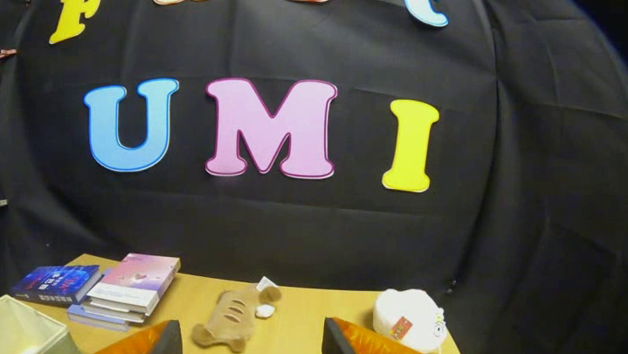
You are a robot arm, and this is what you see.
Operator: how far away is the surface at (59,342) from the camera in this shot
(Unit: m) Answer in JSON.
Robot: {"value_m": 0.212}
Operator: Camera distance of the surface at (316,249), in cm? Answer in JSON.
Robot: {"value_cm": 85.2}
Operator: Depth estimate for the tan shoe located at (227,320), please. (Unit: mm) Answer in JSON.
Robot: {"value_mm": 480}
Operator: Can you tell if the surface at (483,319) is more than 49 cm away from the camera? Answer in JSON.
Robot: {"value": true}
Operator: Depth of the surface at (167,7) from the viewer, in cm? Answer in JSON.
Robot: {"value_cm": 69.2}
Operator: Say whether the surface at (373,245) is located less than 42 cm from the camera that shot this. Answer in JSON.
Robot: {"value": false}
